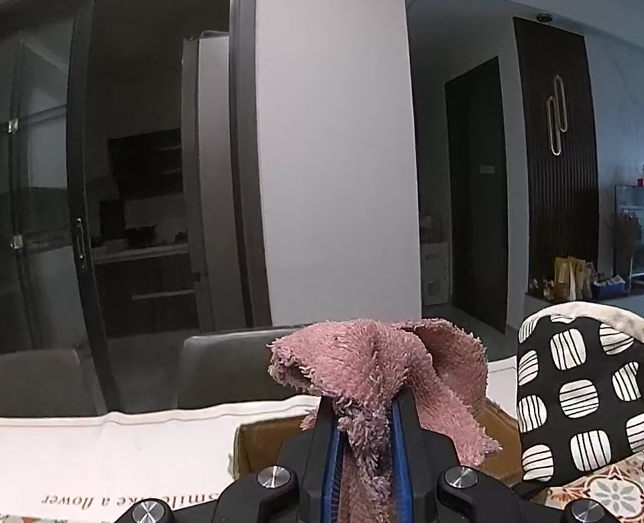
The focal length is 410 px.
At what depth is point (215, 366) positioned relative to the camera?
2.382 feet

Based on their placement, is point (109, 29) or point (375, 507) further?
point (109, 29)

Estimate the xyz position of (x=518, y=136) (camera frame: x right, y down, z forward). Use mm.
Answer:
(1277, -855, 2426)

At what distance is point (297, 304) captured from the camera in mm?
1508

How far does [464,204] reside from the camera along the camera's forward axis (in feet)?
11.049

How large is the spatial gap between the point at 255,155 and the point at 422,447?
55.98 inches

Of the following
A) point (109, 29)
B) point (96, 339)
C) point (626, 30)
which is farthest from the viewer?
point (626, 30)

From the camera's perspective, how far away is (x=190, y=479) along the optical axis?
1.558 ft

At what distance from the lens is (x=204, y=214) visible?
1.614 meters

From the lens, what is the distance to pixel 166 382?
2.288 metres

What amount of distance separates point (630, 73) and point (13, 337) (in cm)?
436.9

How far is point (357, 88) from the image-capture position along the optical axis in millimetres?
1428

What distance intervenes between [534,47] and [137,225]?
11.284 ft

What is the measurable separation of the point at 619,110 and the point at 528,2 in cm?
118.3

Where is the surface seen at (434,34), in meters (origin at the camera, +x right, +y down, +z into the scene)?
(0.814, -1.776, 2.765)

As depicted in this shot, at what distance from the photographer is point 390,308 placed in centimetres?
156.6

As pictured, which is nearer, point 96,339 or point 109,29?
point 96,339

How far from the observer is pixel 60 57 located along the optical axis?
4.354ft

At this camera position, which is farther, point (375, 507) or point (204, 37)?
point (204, 37)

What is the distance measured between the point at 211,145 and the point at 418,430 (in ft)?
5.284

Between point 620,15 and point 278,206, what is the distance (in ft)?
9.370

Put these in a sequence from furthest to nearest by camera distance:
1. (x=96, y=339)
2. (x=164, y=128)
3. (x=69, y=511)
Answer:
1. (x=164, y=128)
2. (x=96, y=339)
3. (x=69, y=511)

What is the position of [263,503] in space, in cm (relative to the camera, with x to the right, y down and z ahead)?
(-1.2, 4.5, 6.8)
